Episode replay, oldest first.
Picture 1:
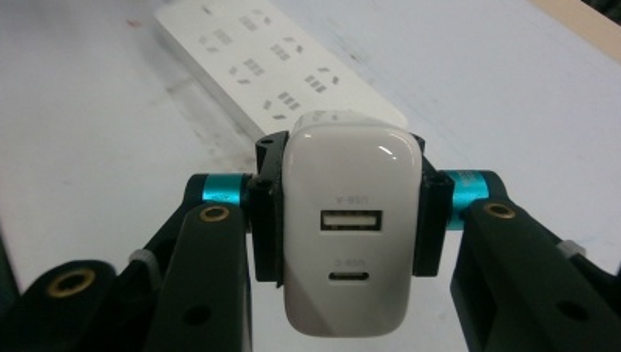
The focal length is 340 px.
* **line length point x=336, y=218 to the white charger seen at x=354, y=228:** 0.005 m
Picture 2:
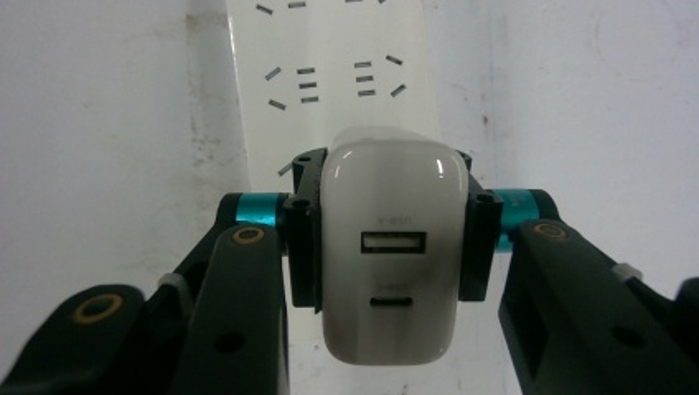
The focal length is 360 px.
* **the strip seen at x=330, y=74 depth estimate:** 0.157 m
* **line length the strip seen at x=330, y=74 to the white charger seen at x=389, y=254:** 0.099 m
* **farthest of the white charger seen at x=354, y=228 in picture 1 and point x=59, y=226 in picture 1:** point x=59, y=226 in picture 1
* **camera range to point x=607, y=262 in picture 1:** 0.228 m
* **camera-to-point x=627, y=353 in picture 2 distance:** 0.049 m
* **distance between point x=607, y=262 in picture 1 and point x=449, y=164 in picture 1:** 0.121 m
